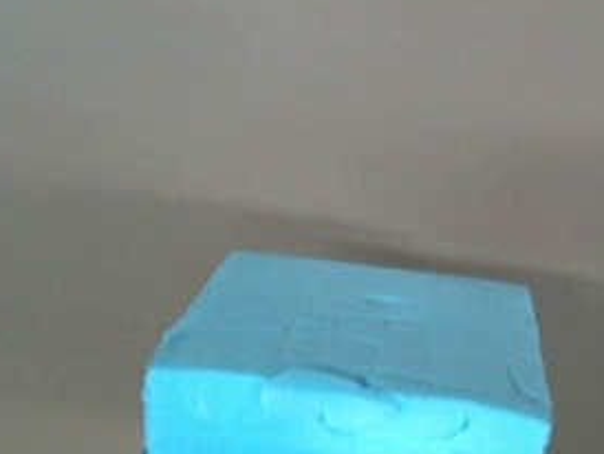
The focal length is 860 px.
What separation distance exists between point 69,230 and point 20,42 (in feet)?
0.18

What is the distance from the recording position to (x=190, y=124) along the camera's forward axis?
23.5 cm

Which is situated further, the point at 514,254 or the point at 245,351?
the point at 514,254

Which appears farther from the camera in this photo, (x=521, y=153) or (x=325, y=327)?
(x=521, y=153)

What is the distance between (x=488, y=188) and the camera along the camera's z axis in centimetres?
22.1

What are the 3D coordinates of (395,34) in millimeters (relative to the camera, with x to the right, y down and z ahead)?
(24, -50, 217)

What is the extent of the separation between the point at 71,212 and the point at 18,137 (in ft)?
0.08

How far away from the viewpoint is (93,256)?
25.2cm

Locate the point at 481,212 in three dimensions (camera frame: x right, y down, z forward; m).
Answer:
(0.048, -0.004, 0.223)

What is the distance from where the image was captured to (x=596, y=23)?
204 mm

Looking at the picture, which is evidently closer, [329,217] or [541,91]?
[541,91]

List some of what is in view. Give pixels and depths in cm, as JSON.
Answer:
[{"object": "gripped blue block", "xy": [349, 452], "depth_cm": 12.3}]

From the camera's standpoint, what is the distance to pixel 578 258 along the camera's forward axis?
220 millimetres

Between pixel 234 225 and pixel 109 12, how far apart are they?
0.07m

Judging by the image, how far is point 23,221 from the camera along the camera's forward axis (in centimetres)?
25.4

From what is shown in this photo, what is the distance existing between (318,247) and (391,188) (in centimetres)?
2.6

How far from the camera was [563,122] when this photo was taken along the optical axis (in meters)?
0.21

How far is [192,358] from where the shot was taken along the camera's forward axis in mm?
128
